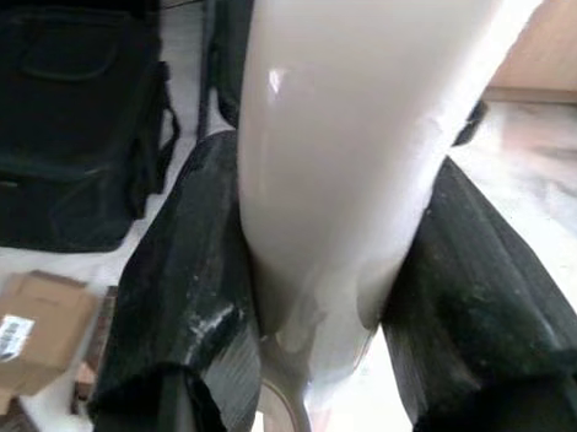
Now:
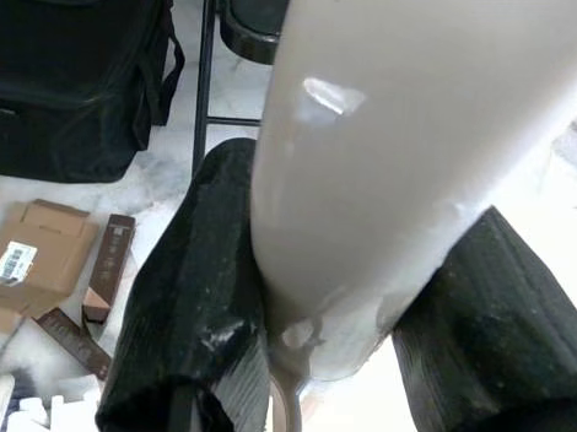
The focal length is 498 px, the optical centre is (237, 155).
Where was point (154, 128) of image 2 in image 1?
[151, 196]
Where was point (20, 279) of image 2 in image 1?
[15, 354]
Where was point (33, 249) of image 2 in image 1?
[29, 322]
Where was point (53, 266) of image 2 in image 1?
[49, 340]
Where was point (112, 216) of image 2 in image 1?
[110, 287]
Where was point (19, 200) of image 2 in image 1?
[16, 272]
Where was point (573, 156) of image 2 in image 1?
[564, 216]
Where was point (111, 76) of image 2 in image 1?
[110, 148]
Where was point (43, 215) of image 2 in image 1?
[40, 286]
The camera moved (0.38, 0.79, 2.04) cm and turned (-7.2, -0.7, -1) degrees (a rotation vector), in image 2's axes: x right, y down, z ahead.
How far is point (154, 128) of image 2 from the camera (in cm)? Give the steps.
In image 1: (151, 196)
Lens distortion: small
With the camera's turn undone = (151, 196) rotated by (7.2, 0.7, 1) degrees = (157, 132)
Disparity in y = 132 − 128 = 4 px, too small to triangulate
Depth by eye ≈ 101.7 cm
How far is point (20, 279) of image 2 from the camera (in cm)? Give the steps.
In image 1: (15, 354)
Lens distortion: small
With the camera's turn undone = (15, 354) rotated by (7.2, 0.7, 1) degrees = (28, 280)
Disparity in x = 28 − 20 = 8 px, too small to triangulate
Depth by eye ≈ 78.6 cm
